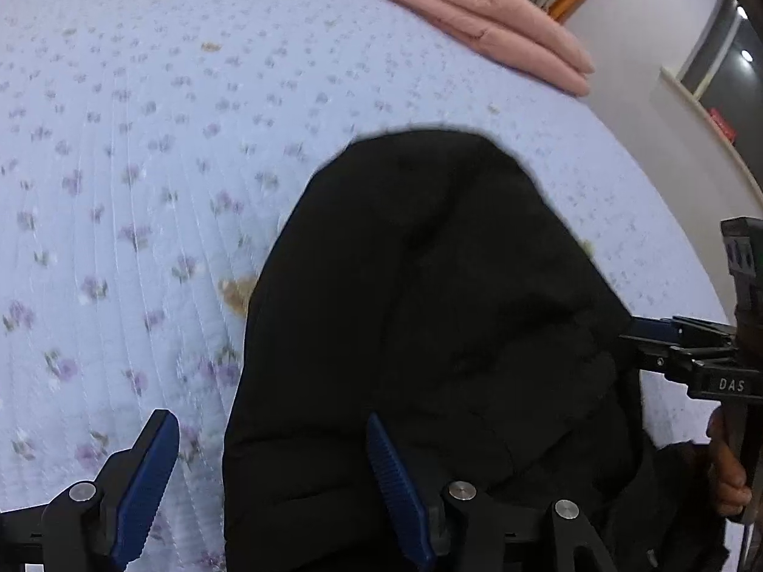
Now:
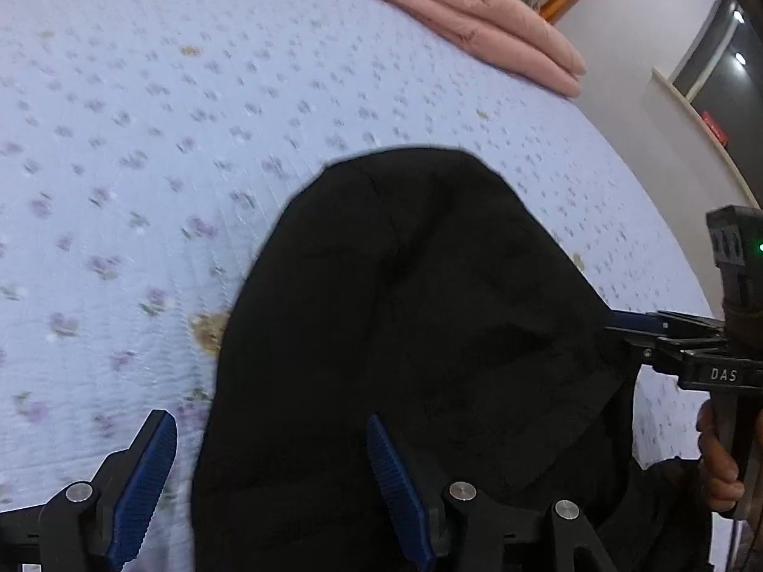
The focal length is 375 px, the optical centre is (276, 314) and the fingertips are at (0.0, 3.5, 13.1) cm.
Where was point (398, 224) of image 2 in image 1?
[418, 198]
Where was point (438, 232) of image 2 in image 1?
[456, 207]
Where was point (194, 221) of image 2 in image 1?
[221, 197]
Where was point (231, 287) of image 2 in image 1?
[258, 255]
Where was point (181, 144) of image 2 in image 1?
[206, 129]
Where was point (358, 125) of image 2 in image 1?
[373, 117]
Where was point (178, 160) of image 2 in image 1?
[204, 144]
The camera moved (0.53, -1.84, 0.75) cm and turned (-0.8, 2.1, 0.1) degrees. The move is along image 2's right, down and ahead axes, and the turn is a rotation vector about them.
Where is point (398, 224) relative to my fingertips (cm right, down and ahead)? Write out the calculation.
Same point in image 1: (418, 198)
Lens distortion: too large to triangulate
Depth ≈ 16.4 cm
Right of the camera ≈ 5.7 cm
Down from the camera ≈ -4.2 cm
From the fingertips = (right, down, depth) - fingertips = (5.7, -4.2, 16.4) - (0.0, 3.5, 13.1) = (5.7, -7.7, 3.3) cm
Is that point where the fingertips would close? no
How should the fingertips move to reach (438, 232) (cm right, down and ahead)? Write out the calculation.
Same point in image 1: (456, 207)
Lens distortion: too large to triangulate
Depth ≈ 17.2 cm
Right of the camera ≈ 8.1 cm
Down from the camera ≈ -4.1 cm
From the fingertips = (right, down, depth) - fingertips = (8.1, -4.1, 17.2) - (0.0, 3.5, 13.1) = (8.1, -7.6, 4.1) cm
Is that point where the fingertips would close? no
